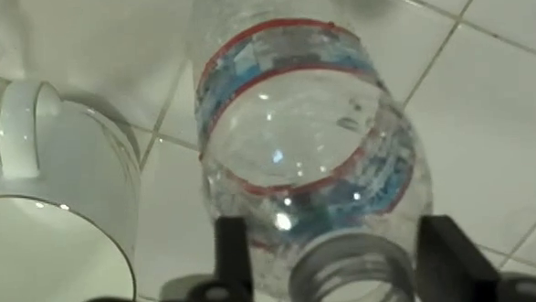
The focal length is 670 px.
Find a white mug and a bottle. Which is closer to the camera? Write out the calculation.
White mug: at (23, 246), depth ≈ 28.6 cm
Bottle: at (310, 150), depth ≈ 17.2 cm
Comparison: 17.2 < 28.6
Answer: bottle
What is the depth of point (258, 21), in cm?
21.4
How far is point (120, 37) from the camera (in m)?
0.316
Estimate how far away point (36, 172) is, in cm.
24.5
